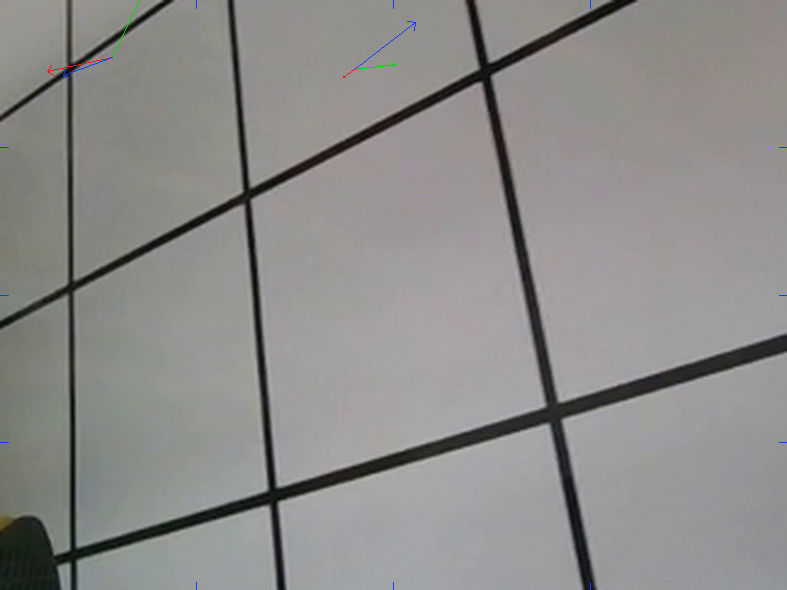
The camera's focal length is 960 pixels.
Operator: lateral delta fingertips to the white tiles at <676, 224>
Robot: Laterally, the white tiles at <676, 224> lies away from the gripper tips by 4.5cm to the right.
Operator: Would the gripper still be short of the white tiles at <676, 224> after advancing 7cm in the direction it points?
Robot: yes
